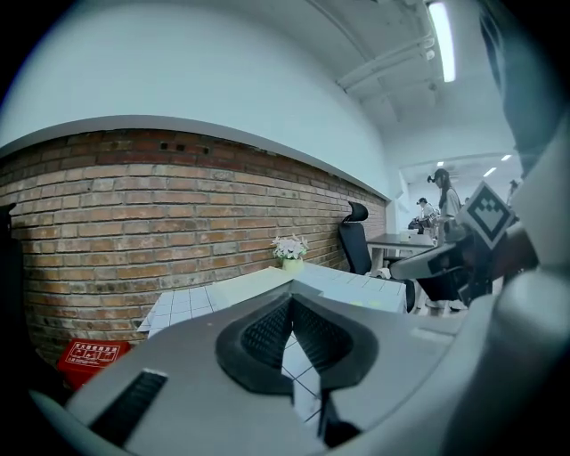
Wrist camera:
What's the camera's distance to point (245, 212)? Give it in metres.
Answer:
I'd estimate 0.667 metres.
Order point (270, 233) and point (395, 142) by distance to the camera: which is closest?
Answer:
The closer one is point (270, 233).
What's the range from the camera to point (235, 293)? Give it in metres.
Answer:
Close to 0.355 metres.
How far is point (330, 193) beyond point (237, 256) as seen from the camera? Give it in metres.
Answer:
That's about 0.492 metres.
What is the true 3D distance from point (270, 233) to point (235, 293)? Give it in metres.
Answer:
About 0.433 metres.
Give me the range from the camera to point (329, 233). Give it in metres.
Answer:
1.101 metres.
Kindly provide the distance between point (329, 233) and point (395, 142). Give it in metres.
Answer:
The distance is about 2.894 metres.
